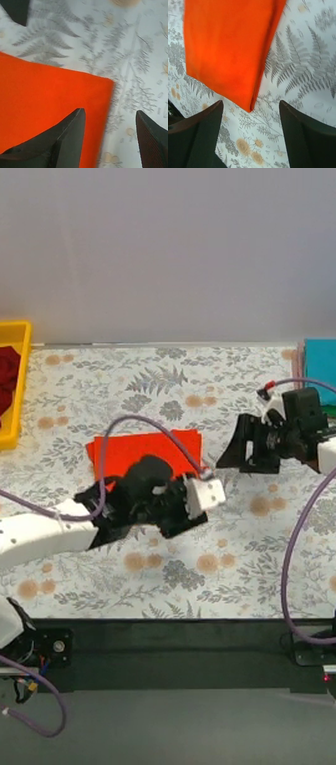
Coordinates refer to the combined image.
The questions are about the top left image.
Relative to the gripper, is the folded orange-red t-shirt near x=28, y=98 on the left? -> yes
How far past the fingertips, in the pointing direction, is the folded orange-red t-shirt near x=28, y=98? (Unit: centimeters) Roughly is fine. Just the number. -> 7
